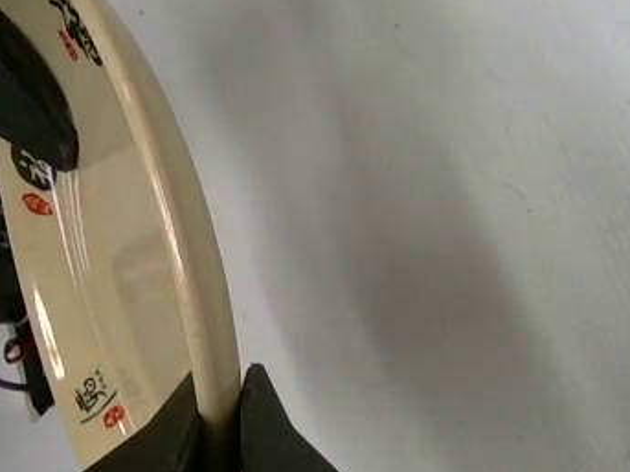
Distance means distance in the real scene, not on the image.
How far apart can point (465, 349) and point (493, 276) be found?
0.115ft

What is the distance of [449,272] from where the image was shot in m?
0.33

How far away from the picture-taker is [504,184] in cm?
31.0

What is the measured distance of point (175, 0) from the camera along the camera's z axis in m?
0.47

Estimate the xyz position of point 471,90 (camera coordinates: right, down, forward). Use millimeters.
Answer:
(67, -62, 322)

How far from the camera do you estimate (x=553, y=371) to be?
0.29 m

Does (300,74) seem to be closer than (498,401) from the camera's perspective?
No

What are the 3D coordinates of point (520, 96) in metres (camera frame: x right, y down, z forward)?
(0.084, -0.057, 0.307)

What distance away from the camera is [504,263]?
1.013ft

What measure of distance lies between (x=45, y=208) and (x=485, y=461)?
0.694 feet

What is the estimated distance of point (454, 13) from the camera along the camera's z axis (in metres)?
0.33

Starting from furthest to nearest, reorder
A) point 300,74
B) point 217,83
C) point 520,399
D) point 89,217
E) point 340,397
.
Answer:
point 217,83
point 300,74
point 340,397
point 520,399
point 89,217

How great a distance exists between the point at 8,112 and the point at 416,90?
7.87 inches

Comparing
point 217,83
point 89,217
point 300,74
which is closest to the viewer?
point 89,217

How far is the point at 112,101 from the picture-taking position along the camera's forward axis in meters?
0.17

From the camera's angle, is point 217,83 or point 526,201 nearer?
point 526,201

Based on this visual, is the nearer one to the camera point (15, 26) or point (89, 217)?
point (15, 26)

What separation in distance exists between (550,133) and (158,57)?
0.910 feet

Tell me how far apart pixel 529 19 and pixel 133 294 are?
0.665ft

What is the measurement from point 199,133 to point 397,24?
0.15 metres

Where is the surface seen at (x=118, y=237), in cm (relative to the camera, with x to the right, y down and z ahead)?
(-5.4, 0.1, 19.5)

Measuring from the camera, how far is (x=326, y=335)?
374 mm

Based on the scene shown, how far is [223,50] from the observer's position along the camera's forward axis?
43.3 cm
